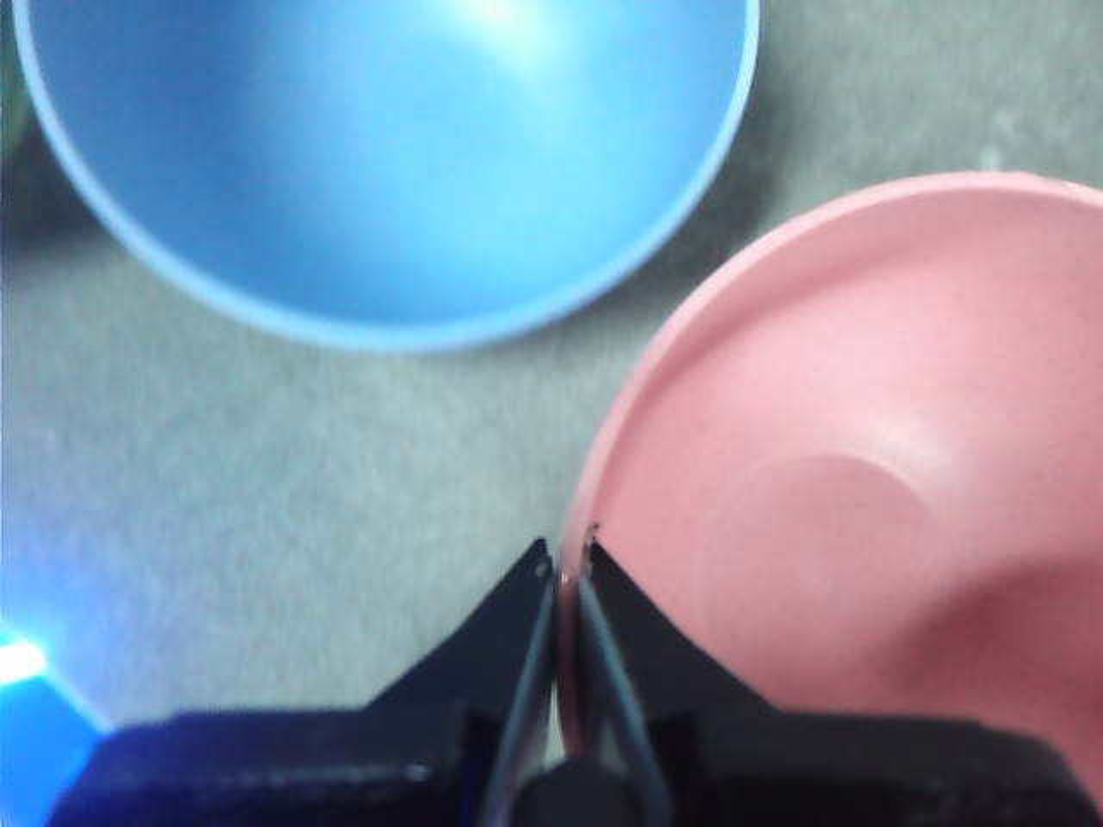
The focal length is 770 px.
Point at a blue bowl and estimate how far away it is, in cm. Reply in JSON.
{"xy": [381, 155], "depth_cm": 22.0}
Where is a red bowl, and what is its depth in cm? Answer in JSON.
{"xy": [862, 500], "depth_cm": 18.0}
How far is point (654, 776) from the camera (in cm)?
7.0
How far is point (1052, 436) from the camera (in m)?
0.165
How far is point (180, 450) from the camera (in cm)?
21.4
